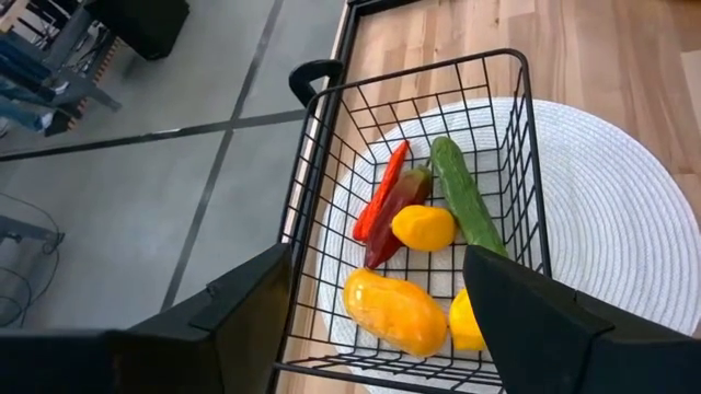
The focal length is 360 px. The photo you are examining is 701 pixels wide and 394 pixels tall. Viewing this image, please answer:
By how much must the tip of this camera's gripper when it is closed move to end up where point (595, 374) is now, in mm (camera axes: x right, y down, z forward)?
(30, 10, -51)

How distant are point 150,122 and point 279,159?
4.547 ft

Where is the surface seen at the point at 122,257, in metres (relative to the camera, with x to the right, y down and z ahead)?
(-1.349, 0.338, 2.054)

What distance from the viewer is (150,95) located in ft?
9.073

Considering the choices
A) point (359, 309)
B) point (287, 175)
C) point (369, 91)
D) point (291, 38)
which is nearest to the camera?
point (359, 309)

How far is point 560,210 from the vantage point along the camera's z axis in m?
0.356

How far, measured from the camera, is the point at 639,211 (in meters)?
0.326

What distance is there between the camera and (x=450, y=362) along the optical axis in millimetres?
337

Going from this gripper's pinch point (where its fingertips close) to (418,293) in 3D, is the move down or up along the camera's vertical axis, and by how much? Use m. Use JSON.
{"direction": "down", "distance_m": 0.070}

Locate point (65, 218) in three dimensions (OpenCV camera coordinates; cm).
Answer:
(-206.8, 13.2, 252.0)

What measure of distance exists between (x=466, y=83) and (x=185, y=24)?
336.1 centimetres

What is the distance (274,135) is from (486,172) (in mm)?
1678

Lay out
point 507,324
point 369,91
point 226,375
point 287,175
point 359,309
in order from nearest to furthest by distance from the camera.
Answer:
point 226,375 → point 507,324 → point 359,309 → point 369,91 → point 287,175

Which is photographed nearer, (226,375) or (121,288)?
(226,375)

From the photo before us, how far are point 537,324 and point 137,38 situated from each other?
11.457 feet

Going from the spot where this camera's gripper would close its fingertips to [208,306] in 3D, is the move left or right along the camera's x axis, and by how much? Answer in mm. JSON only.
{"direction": "left", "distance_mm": 37}

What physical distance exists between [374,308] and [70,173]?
335.7 centimetres

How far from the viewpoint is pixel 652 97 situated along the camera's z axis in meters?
0.365

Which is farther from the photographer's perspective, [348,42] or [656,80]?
[348,42]

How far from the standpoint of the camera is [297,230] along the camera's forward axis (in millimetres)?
473

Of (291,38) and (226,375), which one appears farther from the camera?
(291,38)

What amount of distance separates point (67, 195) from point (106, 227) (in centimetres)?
74.3

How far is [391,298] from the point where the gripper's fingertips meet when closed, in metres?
0.236

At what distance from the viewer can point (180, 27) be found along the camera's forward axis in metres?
3.011

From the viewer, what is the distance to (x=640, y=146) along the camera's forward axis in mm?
348

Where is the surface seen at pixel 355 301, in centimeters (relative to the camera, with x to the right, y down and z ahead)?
(0.2, 10.1, 35.4)

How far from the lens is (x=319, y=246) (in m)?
0.460
